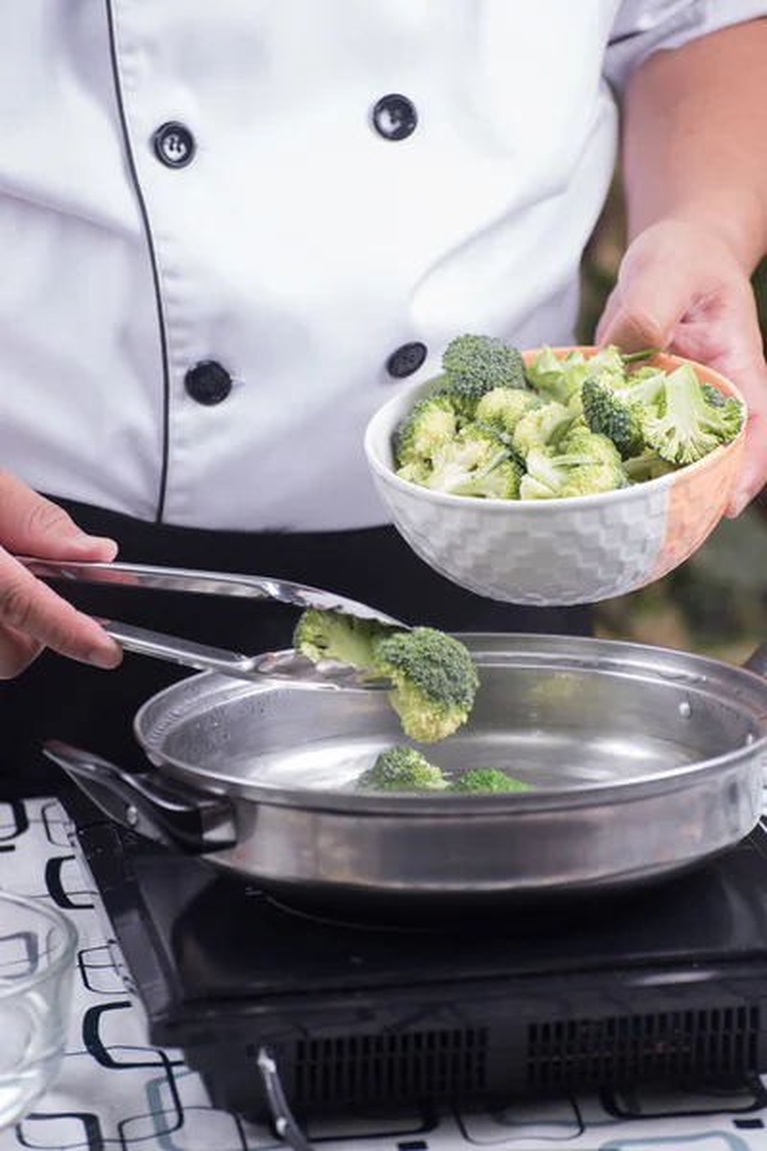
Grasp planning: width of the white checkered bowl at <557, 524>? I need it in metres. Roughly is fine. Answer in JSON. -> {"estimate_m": 0.13}
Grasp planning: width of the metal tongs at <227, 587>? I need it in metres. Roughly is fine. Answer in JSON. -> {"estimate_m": 0.04}
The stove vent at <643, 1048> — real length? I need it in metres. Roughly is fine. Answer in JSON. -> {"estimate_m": 0.08}
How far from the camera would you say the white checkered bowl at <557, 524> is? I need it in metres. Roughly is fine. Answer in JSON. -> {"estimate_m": 1.03}
